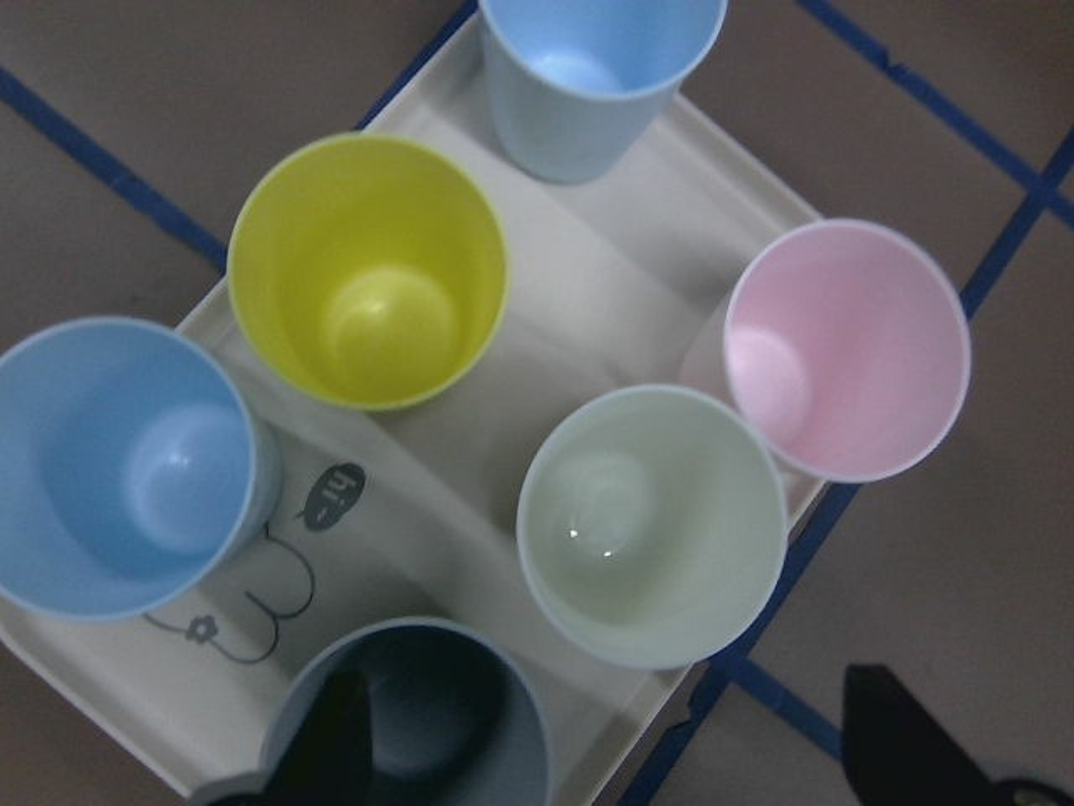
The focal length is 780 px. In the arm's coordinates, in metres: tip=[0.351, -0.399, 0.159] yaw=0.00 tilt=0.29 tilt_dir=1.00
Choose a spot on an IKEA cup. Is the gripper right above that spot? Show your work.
IKEA cup: at (140, 469)
Going straight down, the gripper lands at: (515, 605)
Offset right in the image ~ -0.134 m
Offset up in the image ~ 0.052 m
Image right, in the arm's axes = (cos(yaw), sin(yaw)) = (cos(0.00), sin(0.00)) = (1.000, 0.000)
Image up, in the arm's axes = (-sin(yaw), cos(yaw)) = (0.000, 1.000)
Move = offset right * image right + offset up * image up = -0.134 * (1.000, 0.000) + 0.052 * (0.000, 1.000) = (-0.134, 0.052) m
Goal = tip + move = (0.351, -0.399) + (-0.134, 0.052) = (0.217, -0.347) m
Distance to move = sqrt((-0.134)**2 + 0.052**2) = 0.144 m
Lined up (within 0.02 m)? 0.144 >= 0.02, so no
